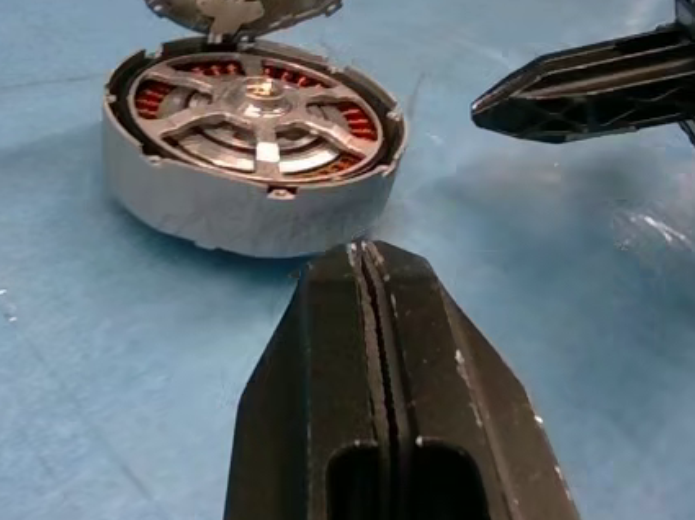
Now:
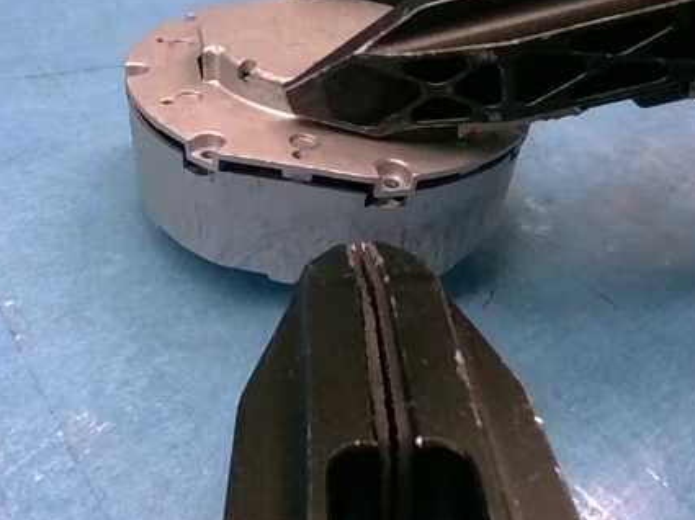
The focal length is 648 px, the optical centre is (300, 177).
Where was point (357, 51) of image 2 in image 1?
moved
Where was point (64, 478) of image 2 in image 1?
[70, 419]
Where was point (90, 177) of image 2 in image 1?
[49, 184]
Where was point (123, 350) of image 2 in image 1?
[101, 325]
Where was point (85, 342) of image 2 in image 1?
[70, 320]
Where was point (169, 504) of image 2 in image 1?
[154, 432]
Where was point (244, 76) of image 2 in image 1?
moved
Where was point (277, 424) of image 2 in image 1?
on the gripper
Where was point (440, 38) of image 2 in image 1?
moved
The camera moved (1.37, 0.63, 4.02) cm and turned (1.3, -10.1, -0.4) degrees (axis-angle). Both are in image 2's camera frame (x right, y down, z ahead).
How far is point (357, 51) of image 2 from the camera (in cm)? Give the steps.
In image 1: it moved, so can't triangulate
Depth by eye ≈ 11.1 cm
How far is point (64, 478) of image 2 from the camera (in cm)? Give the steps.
In image 1: (70, 419)
Lens distortion: small
Without the rotation = (70, 419) rotated by (-1.3, 10.1, 0.4) degrees = (189, 423)
Disparity in x = 189 - 64 = 125 px
Pixels from centre = 189 - 300 = -111 px
Depth = (focal length × move right - pixels from centre × move ahead) / disparity = (648 × 1.37 - (-111) × 4.02) / 125 = (887.76 - (-446.22)) / 125 = 1333.98 / 125 = 10.7 cm
